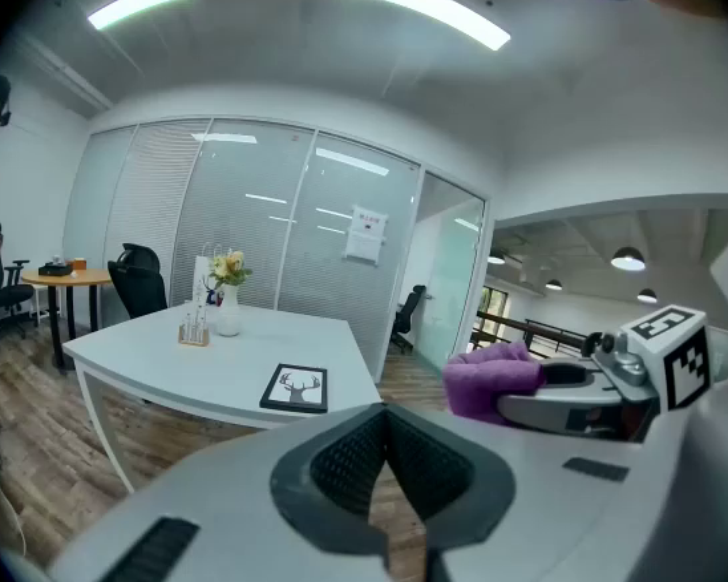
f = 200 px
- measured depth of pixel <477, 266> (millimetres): 2134
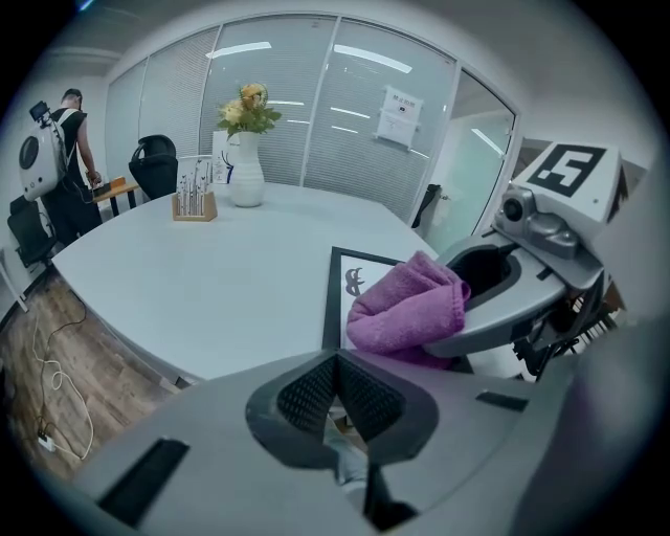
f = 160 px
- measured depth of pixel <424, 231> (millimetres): 2434
